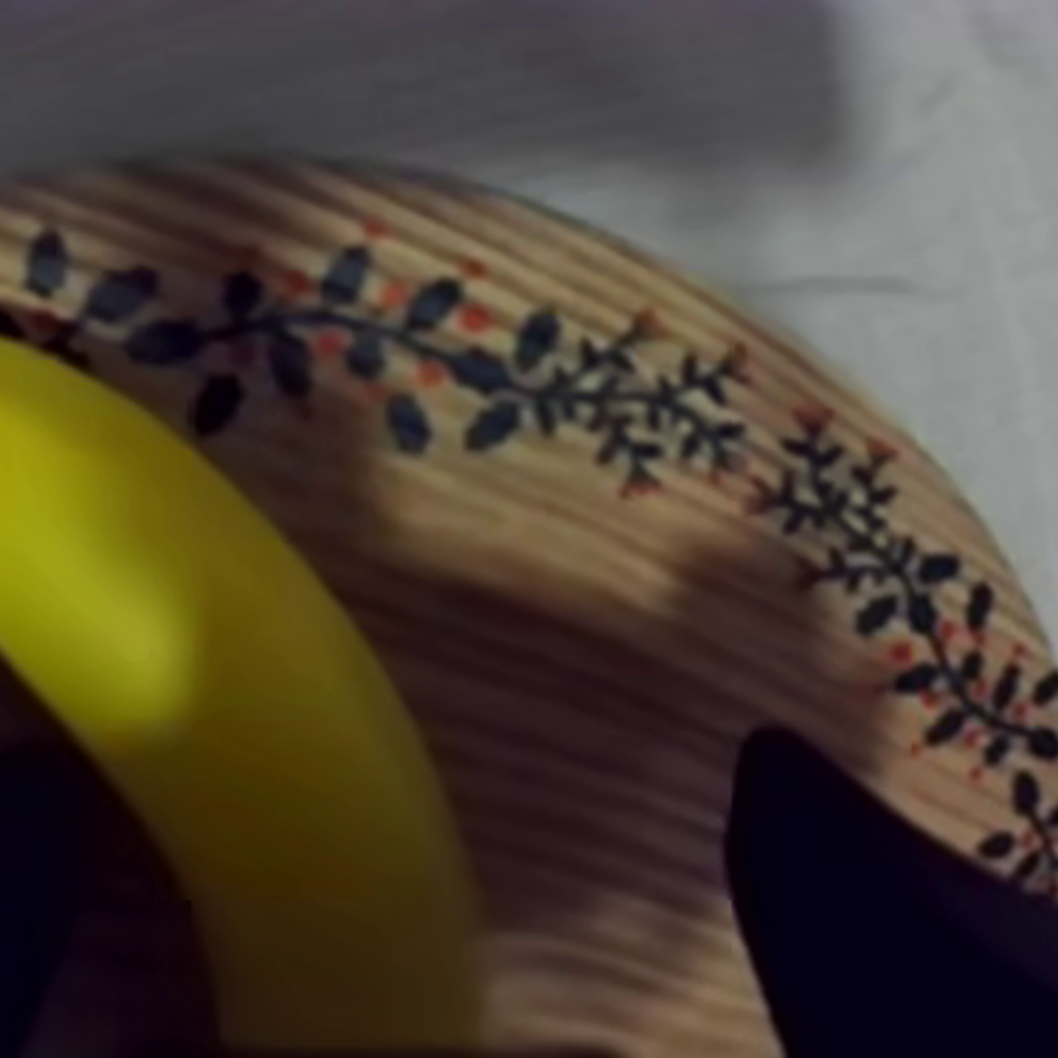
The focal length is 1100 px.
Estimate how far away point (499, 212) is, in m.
0.13
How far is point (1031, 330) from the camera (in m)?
0.16
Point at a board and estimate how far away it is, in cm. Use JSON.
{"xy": [597, 645], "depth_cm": 14.0}
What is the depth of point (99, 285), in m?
0.12
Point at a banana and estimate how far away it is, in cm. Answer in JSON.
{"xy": [150, 620], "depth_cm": 9.4}
